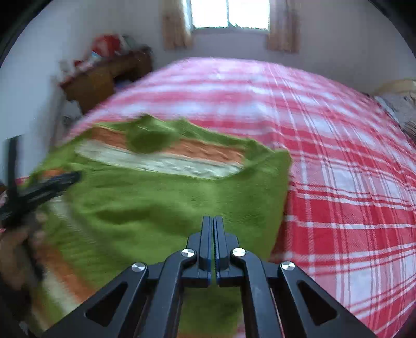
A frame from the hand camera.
Input: Which of point (167, 54) and the sweater located at (161, 192) is at the greater distance from the camera?
Output: Point (167, 54), by depth.
Input: Is it the case that point (190, 181) lies farther from the camera than point (109, 114)? Answer yes or no.
Output: No.
Input: Between point (143, 98) and point (314, 213), which is at greater depth?
Output: My answer is point (143, 98).
Input: Let me know the depth of point (108, 220).
Output: It's roughly 16.5 cm from the lens.
